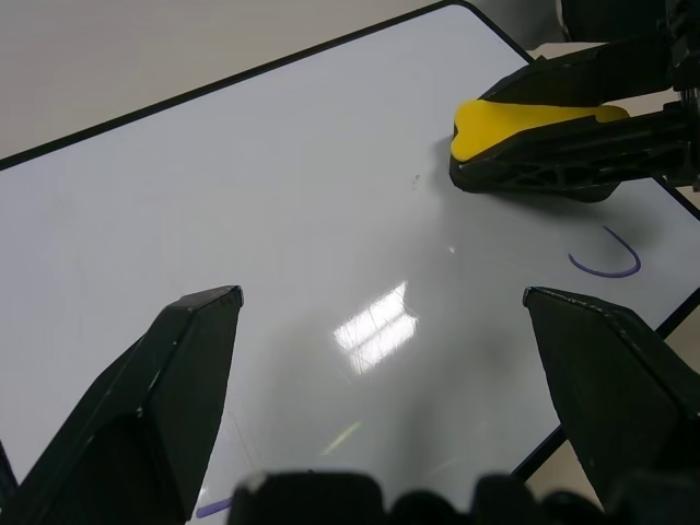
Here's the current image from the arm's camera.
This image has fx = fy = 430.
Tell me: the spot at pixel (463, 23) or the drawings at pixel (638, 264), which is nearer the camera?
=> the drawings at pixel (638, 264)
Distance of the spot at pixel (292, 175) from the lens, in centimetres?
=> 18.2 centimetres
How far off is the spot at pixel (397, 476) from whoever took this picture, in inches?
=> 5.4 inches
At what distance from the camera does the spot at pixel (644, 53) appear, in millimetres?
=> 153 millimetres
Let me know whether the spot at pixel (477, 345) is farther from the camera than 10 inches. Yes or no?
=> no
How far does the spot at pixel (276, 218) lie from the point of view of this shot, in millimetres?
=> 172 millimetres
